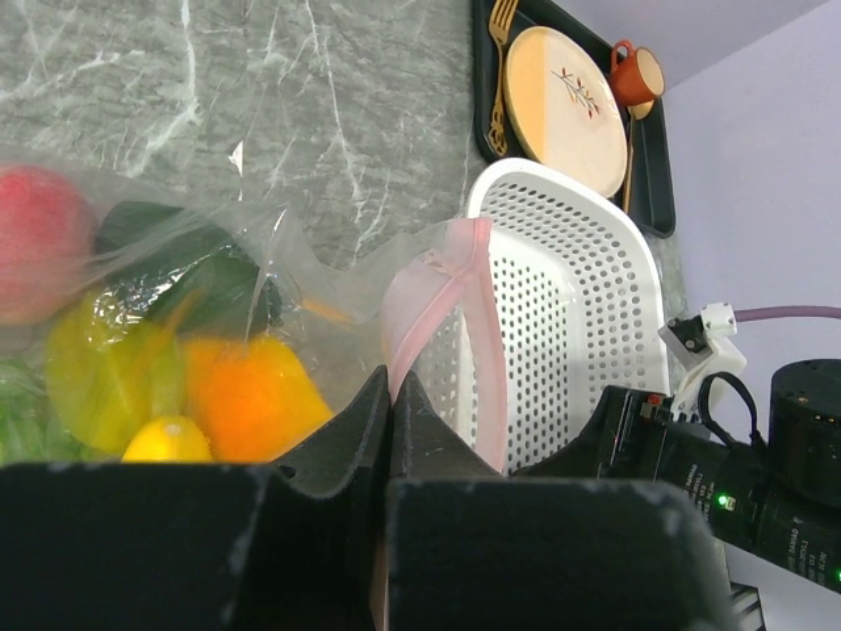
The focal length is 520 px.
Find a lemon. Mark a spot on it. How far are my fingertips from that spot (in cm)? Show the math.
Where the fingertips would meet: at (398, 380), depth ~ 14.9 cm
Lemon: at (171, 439), depth ~ 21.9 cm
Ahead = object depth - fingertip depth = 21.9 - 14.9 = 7.0 cm
Right of the fingertips ~ -10.0 cm
Down from the fingertips ~ 3.4 cm
Total distance = sqrt(ahead**2 + right**2 + down**2) = sqrt(7.0**2 + (-10.0)**2 + 3.4**2) = 12.7 cm
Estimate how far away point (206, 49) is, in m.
0.35
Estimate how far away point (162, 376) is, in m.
0.25
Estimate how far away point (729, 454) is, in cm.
30.3
